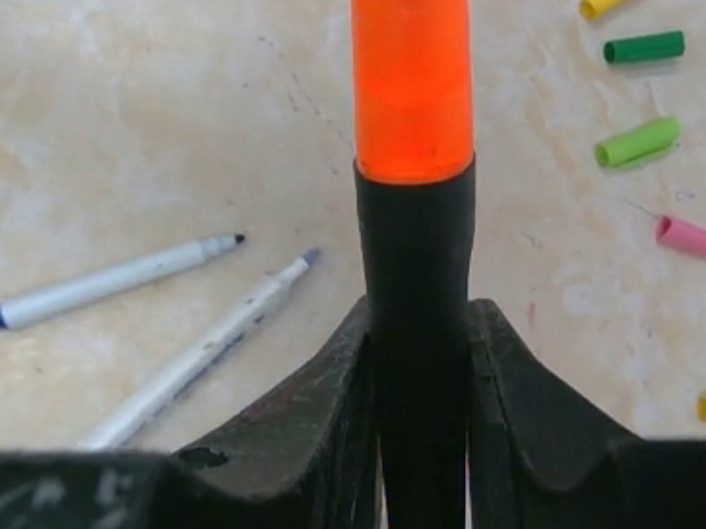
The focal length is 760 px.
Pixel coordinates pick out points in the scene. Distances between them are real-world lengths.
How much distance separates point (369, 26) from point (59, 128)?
0.223 meters

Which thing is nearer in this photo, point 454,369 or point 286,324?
point 454,369

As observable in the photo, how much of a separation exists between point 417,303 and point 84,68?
9.05 inches

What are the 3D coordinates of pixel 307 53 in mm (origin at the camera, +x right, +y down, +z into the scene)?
(-18, -87, 311)

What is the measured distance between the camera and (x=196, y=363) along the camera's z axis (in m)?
0.272

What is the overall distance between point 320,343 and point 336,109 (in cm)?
9.4

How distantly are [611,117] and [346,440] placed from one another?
0.957ft

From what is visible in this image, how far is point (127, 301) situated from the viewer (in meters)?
0.280

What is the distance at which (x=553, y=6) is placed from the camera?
340mm

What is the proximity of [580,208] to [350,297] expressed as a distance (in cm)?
11.0

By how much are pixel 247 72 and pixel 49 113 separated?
73 mm

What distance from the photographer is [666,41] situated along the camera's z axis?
0.337 m

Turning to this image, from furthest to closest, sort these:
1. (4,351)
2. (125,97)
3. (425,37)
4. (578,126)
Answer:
(578,126) → (125,97) → (4,351) → (425,37)

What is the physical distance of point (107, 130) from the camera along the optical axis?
0.951ft

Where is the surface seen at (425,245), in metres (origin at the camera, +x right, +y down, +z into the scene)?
(0.010, -0.003, 0.102)

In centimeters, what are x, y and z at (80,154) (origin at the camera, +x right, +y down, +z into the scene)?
(-9.8, -4.0, 28.6)

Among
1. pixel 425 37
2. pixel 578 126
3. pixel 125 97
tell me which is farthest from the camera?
pixel 578 126

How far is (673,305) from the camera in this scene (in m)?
0.324

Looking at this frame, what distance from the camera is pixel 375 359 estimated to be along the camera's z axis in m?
0.115

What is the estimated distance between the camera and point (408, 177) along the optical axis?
0.321 feet

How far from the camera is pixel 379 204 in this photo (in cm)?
10.1

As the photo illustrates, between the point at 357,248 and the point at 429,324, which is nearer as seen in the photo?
the point at 429,324
